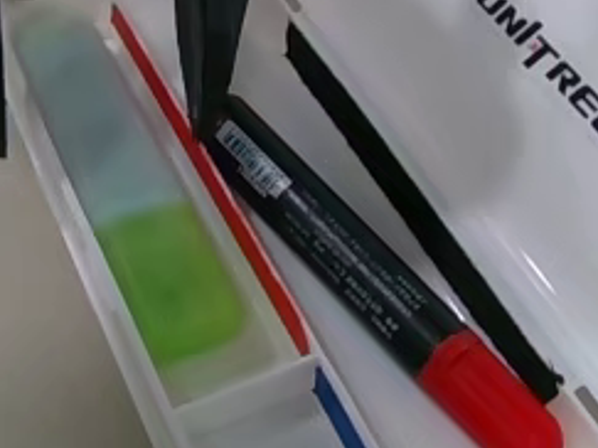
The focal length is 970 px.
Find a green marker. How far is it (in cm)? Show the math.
Pixel: (156, 242)
Edges: (80, 204), (169, 163)
Apparent size = sqrt((169 - 80)**2 + (204 - 163)**2) = 98 px
Actual size ~ 2.6 cm
Distance from the camera = focal length * actual size / apparent size = 970 * 2.6 / 98 = 25.7 cm
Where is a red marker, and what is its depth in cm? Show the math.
Pixel: (313, 222)
Edges: (359, 314), (407, 267)
Apparent size = sqrt((407 - 359)**2 + (314 - 267)**2) = 67 px
Actual size ~ 1.6 cm
Distance from the camera = focal length * actual size / apparent size = 970 * 1.6 / 67 = 23.2 cm
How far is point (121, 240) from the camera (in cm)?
23.4
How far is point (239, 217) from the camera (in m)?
0.241
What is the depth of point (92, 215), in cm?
24.0
